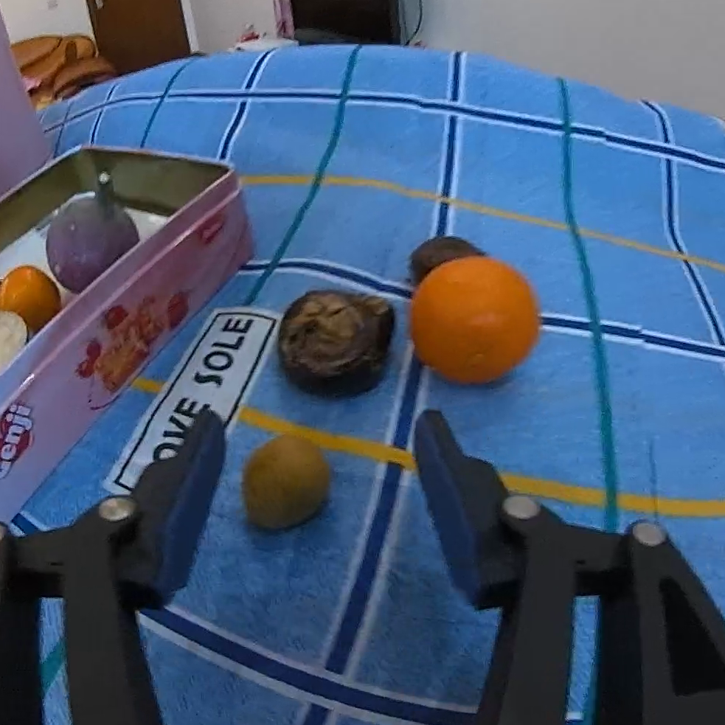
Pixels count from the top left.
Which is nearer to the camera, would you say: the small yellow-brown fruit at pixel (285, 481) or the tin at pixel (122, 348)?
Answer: the small yellow-brown fruit
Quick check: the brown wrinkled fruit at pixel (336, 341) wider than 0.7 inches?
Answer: yes
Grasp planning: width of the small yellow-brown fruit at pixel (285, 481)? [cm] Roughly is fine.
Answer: 3 centimeters
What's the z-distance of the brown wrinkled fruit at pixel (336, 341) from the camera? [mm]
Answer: 155 millimeters
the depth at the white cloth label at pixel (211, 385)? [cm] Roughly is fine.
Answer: 17 centimeters
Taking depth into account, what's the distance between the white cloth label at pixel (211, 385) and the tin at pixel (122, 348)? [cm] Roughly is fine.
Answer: 4 centimeters
